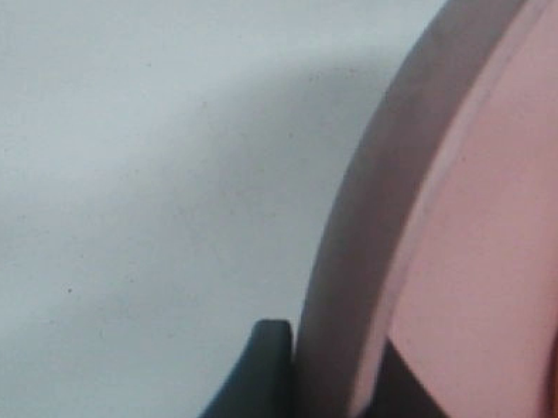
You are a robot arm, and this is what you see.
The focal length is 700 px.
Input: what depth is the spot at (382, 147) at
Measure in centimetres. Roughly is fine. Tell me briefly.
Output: From the lens, the spot at (382, 147) is about 9 cm away.
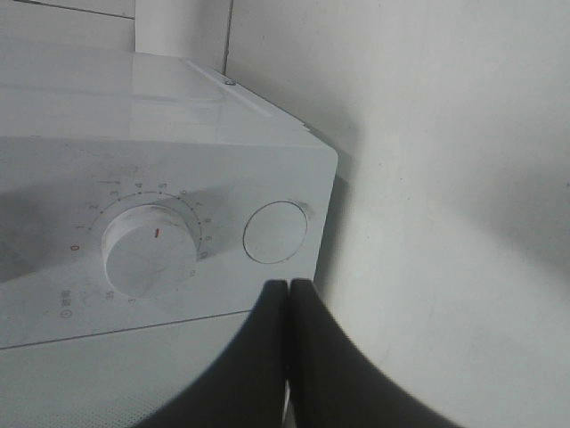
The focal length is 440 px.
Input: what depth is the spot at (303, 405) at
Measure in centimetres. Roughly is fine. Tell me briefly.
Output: From the lens, the spot at (303, 405) is about 8 cm away.
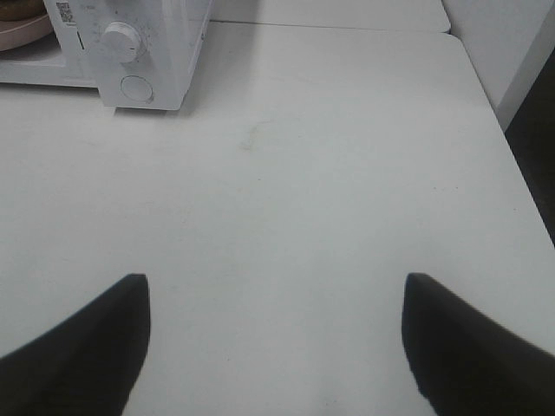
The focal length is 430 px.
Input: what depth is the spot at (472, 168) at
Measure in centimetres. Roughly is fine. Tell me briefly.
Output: From the lens, the spot at (472, 168) is about 50 cm away.
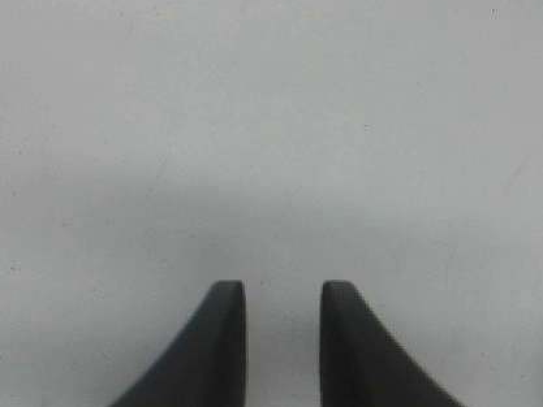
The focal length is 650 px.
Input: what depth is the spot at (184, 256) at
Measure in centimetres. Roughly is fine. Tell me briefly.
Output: From the lens, the spot at (184, 256) is about 26 cm away.
